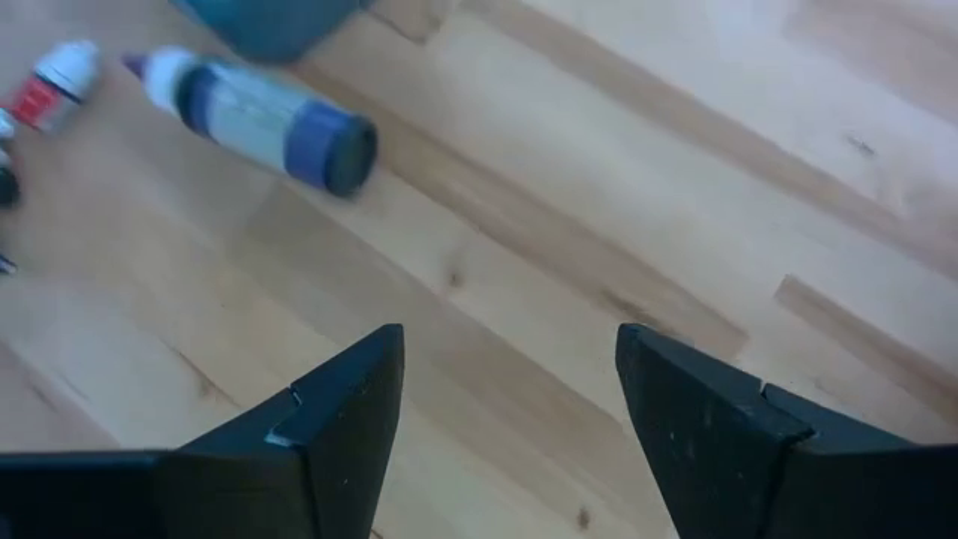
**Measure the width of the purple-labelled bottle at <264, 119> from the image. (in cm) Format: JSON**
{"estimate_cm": 3.1}

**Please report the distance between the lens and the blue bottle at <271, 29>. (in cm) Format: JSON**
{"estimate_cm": 21.6}

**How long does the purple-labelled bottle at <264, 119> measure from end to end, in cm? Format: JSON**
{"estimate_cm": 12.0}

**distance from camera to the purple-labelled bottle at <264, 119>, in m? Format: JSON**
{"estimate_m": 0.189}

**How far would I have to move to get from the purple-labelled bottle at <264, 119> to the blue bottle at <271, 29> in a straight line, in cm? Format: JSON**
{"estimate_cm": 5.6}

